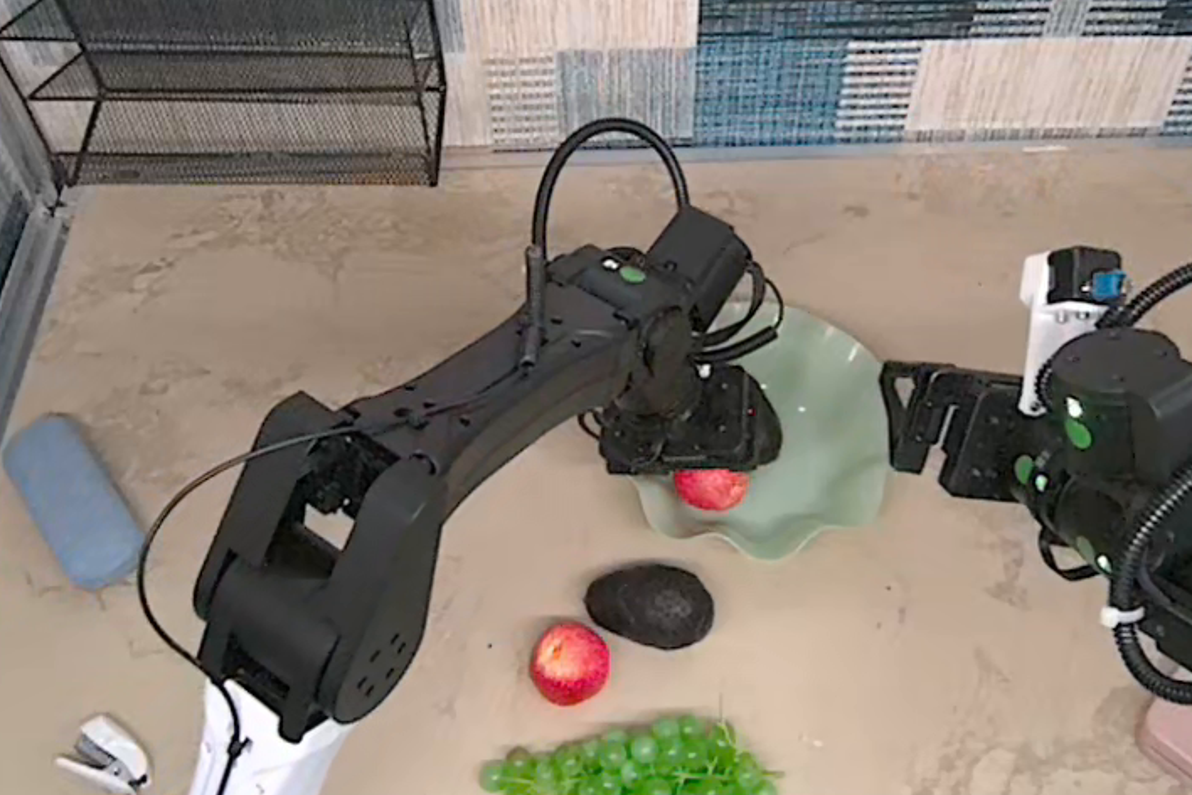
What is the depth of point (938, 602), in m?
0.94
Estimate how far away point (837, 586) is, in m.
0.95
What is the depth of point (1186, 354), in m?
1.09
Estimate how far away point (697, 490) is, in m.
0.95
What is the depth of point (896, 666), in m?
0.93
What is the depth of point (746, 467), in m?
0.87
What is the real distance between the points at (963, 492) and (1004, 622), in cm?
28.8
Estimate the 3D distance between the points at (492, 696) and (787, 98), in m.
0.63
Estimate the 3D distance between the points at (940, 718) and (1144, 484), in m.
0.38
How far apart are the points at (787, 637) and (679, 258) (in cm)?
30.2
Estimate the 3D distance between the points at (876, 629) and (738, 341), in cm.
25.7
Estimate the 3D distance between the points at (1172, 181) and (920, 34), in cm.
28.7
